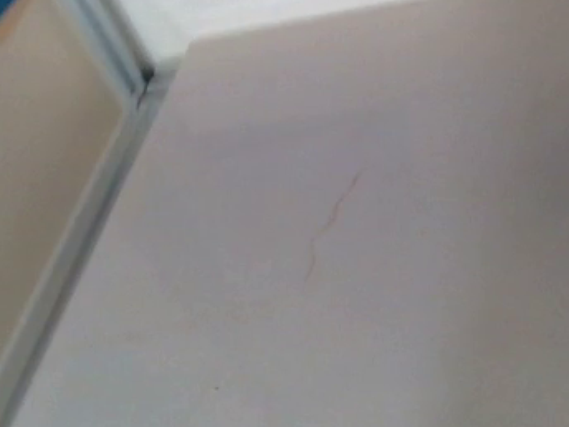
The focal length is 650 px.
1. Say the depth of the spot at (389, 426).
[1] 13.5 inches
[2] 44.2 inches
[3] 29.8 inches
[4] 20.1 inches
[1] 13.5 inches
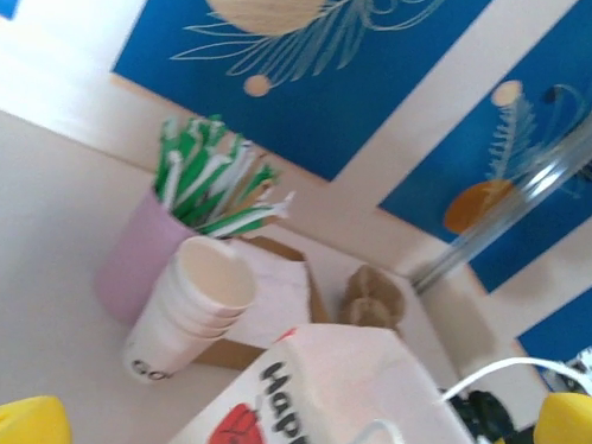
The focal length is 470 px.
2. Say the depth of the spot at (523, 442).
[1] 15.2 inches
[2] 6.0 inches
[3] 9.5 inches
[1] 15.2 inches
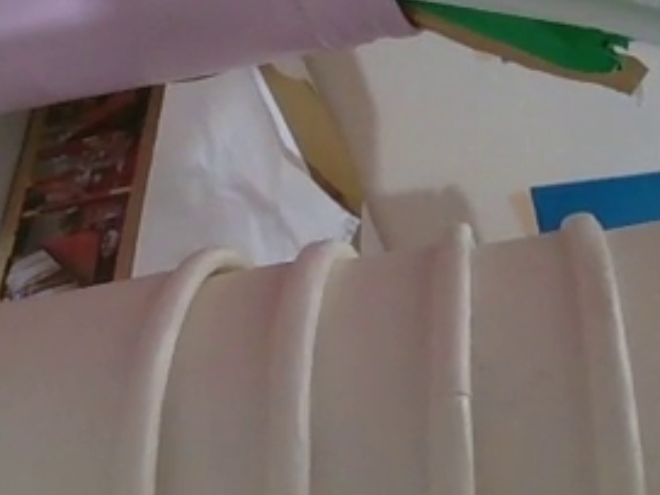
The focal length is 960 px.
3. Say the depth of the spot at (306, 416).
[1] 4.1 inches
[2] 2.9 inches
[1] 4.1 inches
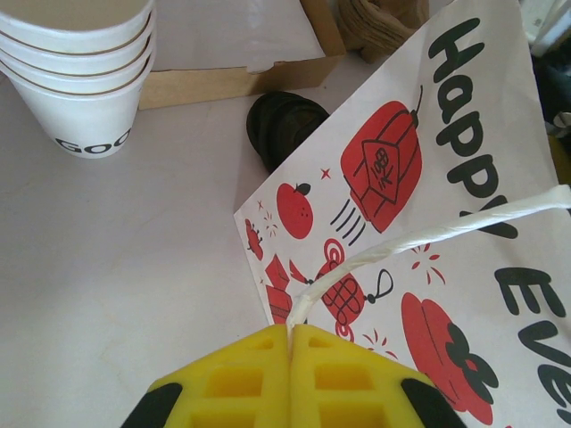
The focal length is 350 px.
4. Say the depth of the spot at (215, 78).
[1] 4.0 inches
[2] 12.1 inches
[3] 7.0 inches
[2] 12.1 inches
